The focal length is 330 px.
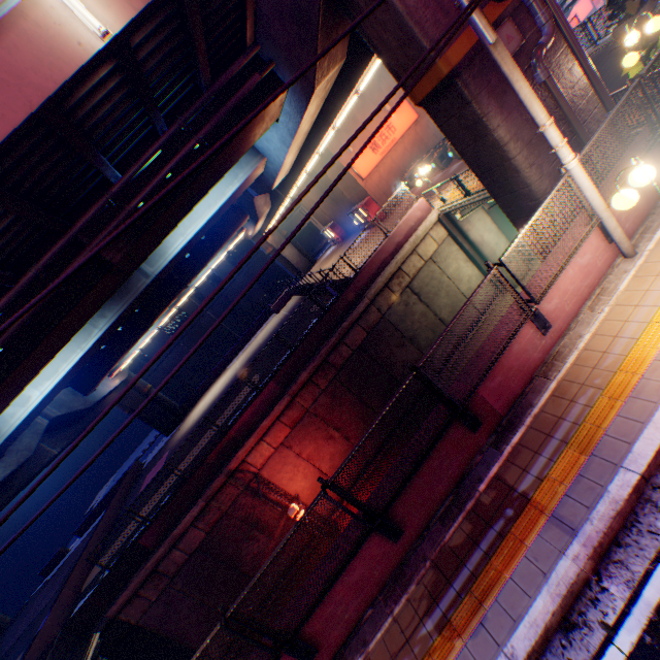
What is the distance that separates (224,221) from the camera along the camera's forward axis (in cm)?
2503

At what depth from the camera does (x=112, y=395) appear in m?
29.4

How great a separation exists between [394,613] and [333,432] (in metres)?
11.4

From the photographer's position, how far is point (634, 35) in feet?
25.3

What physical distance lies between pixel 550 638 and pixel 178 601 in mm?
17277

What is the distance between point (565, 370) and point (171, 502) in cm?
1608

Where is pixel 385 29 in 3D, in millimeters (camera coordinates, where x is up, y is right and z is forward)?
(6348, 1165, 6969)

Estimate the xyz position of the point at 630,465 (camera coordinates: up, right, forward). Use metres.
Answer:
(-1.76, 3.91, 4.29)

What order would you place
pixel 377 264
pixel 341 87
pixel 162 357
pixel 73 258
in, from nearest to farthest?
pixel 73 258
pixel 341 87
pixel 377 264
pixel 162 357

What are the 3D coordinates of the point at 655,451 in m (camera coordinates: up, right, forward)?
(-1.54, 4.14, 4.20)

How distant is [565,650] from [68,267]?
11603mm

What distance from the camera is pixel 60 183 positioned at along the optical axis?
295 inches

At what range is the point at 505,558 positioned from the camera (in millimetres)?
4645

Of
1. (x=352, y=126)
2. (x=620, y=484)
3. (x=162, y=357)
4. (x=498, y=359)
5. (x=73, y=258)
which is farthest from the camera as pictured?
(x=162, y=357)

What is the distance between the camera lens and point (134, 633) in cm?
1477

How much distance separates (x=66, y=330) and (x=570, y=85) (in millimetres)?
14508

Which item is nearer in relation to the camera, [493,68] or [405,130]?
[493,68]

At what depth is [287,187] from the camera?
19.9 metres

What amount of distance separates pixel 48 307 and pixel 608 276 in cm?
1293

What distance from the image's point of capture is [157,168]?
898 centimetres

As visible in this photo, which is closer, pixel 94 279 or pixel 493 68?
pixel 493 68

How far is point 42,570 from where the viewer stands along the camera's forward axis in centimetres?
3294

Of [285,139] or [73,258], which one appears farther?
[285,139]
